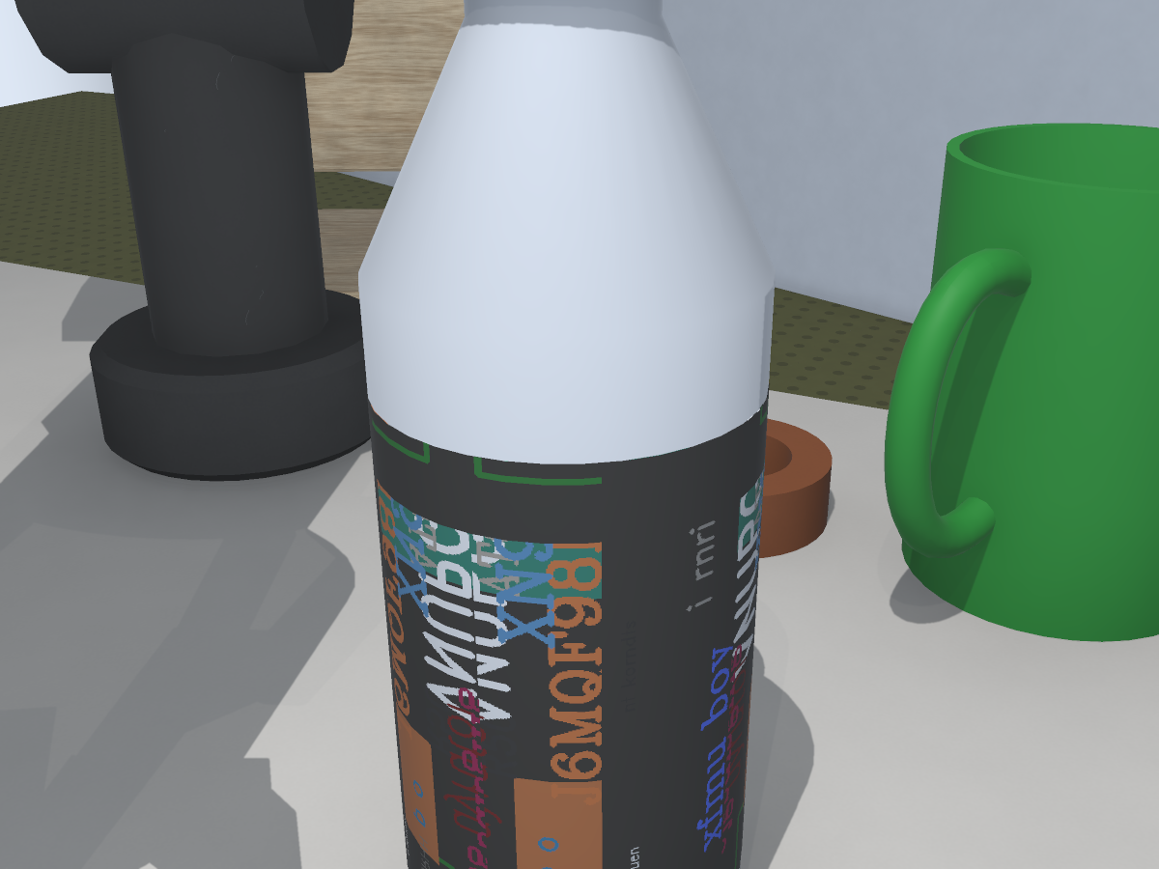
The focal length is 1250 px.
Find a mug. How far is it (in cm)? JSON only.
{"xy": [1037, 385], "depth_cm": 28.2}
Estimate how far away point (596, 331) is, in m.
0.152
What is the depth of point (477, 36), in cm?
15.8
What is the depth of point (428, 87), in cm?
182.0
